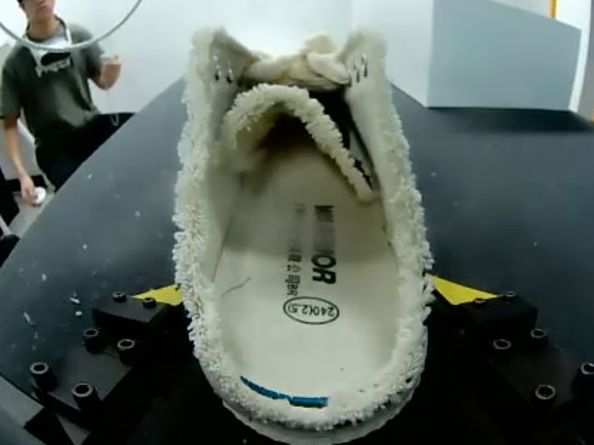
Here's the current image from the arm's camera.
(1) The surface at (498, 168) further away than the surface at (126, 87)?
Solution: no
(2) farther from camera: the surface at (295, 3) or the surface at (311, 284)?
Solution: The surface at (295, 3) is the farther one.
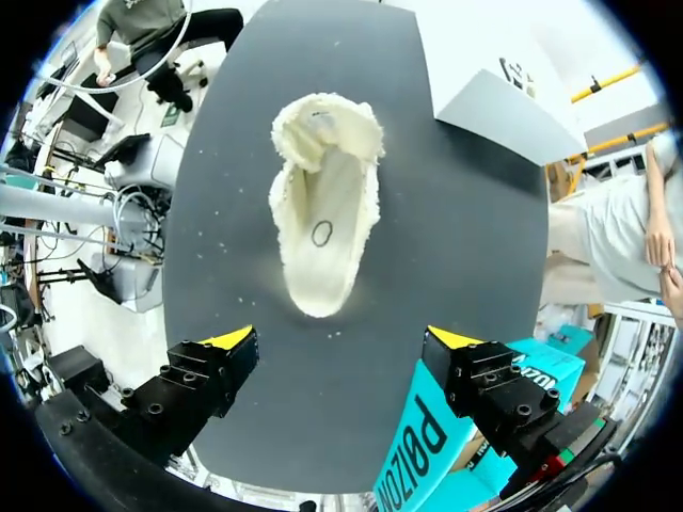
(3) The surface at (486, 176) further away than the surface at (479, 379)?
Solution: yes
(4) farther from camera: the surface at (231, 351) or the surface at (367, 143)?
Solution: The surface at (367, 143) is the farther one.
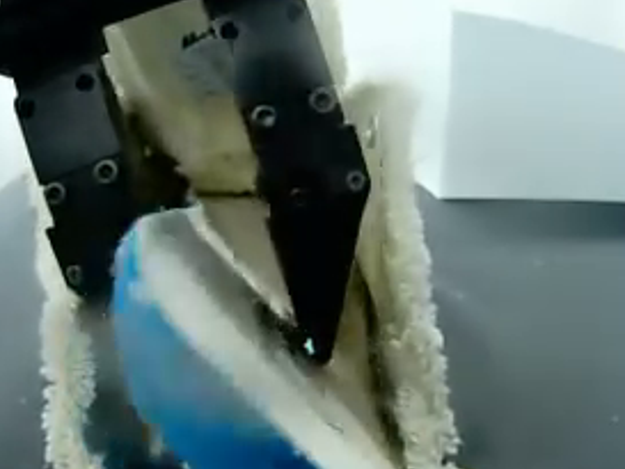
(5) The surface at (543, 412) further away than the surface at (17, 289)?
Solution: no
(6) farther from camera: the surface at (500, 376) or the surface at (323, 131)?
Solution: The surface at (500, 376) is the farther one.
